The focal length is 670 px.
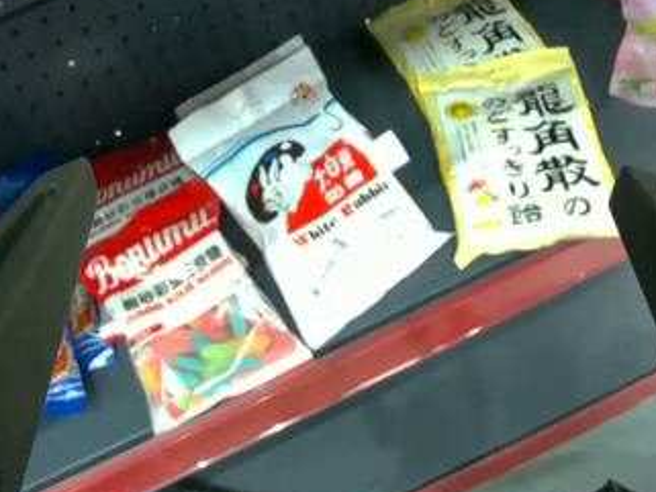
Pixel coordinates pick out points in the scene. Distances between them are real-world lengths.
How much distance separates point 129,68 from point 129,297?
0.683ft

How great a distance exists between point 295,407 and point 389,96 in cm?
28.6

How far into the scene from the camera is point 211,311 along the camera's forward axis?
20.06 inches

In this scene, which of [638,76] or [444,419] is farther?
[444,419]

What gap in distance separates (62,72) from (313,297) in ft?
0.943

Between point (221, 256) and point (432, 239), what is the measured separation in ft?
0.534

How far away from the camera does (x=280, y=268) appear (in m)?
0.520

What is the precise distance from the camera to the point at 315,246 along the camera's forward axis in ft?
1.702

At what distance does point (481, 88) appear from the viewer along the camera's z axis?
0.580 m

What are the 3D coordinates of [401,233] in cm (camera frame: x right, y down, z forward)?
(5.6, -0.9, 52.6)

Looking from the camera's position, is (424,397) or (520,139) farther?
(424,397)

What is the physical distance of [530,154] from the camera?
54.0cm

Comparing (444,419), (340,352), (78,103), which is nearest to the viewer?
(340,352)

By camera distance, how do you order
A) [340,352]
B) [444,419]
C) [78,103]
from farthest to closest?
[444,419] → [78,103] → [340,352]

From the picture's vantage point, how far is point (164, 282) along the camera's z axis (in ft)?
1.689

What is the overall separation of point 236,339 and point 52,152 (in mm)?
263

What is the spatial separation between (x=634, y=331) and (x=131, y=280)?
66.8cm

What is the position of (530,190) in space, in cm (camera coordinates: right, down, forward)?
(15.5, -4.2, 52.5)

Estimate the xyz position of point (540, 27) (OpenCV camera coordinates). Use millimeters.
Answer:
(197, -204, 628)

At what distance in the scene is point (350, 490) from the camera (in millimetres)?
843

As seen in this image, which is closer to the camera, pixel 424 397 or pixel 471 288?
pixel 471 288

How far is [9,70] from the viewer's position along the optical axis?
538 mm

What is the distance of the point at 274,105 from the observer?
566 millimetres
